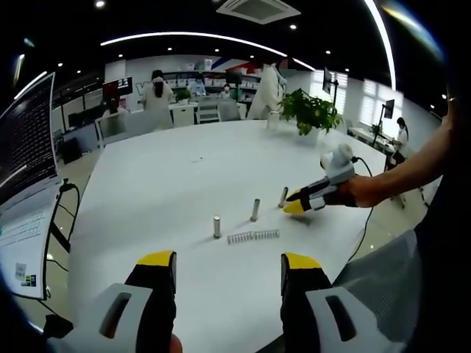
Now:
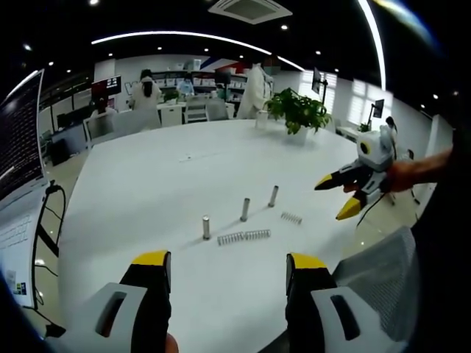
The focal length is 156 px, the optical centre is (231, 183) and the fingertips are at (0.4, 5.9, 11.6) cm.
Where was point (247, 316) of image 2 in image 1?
[251, 314]
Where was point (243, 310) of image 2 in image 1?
[248, 308]
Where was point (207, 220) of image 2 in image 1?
[217, 219]
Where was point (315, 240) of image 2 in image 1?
[322, 242]
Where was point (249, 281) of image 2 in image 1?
[256, 280]
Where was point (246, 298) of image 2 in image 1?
[252, 296]
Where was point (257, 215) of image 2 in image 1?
[267, 215]
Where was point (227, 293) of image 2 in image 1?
[234, 291]
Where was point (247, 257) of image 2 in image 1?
[256, 256]
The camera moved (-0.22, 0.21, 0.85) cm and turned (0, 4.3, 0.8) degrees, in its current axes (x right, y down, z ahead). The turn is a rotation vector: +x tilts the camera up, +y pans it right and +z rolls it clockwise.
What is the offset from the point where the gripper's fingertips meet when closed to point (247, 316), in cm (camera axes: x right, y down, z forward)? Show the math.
Same point in image 1: (251, 314)
Lens distortion: too large to triangulate
Depth ≈ 16.7 cm
Right of the camera ≈ 2.4 cm
Down from the camera ≈ 19.7 cm
Offset = (right, down, depth) - fingertips = (2.4, 19.7, 16.7) - (0.4, 5.9, 11.6) = (2.0, 13.8, 5.1) cm
Is that point where the fingertips would close? no
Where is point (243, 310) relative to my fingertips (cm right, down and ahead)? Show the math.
Same point in image 1: (248, 308)
Lens distortion: too large to triangulate
Depth ≈ 17.5 cm
Right of the camera ≈ 1.9 cm
Down from the camera ≈ 19.0 cm
Offset = (right, down, depth) - fingertips = (1.9, 19.0, 17.5) - (0.4, 5.9, 11.6) = (1.5, 13.1, 5.9) cm
Is that point where the fingertips would close? no
